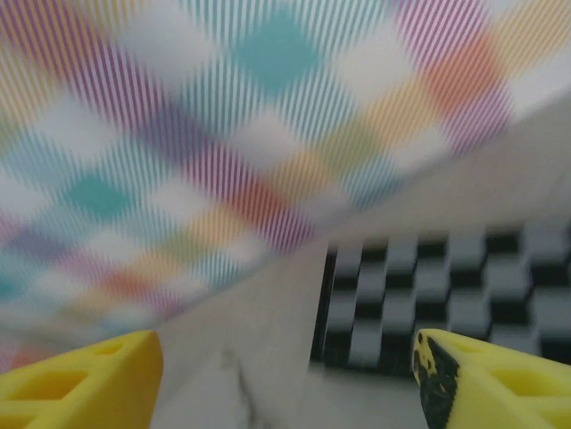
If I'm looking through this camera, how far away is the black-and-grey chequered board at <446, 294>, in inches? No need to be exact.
16 in, roughly.
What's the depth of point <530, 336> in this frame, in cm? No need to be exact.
Depth: 34 cm.
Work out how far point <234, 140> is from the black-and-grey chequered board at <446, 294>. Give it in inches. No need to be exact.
About 13 in apart.
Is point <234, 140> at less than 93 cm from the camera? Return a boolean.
True
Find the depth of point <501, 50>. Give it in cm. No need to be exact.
Approximately 44 cm.
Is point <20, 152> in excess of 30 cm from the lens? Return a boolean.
True
